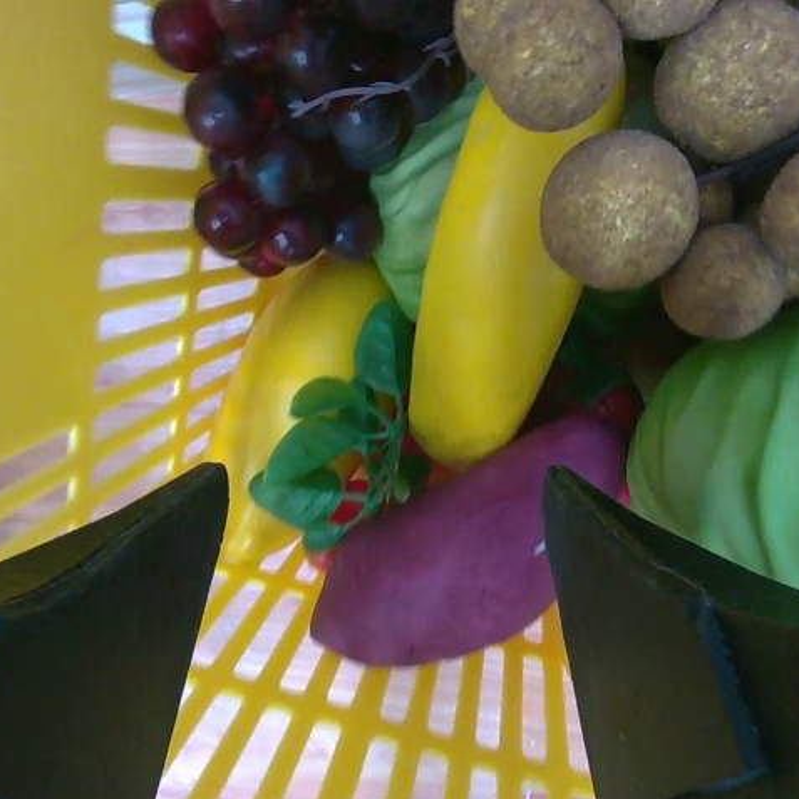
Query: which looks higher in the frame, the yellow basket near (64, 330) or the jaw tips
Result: the yellow basket near (64, 330)
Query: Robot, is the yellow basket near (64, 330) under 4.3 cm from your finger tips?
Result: nope
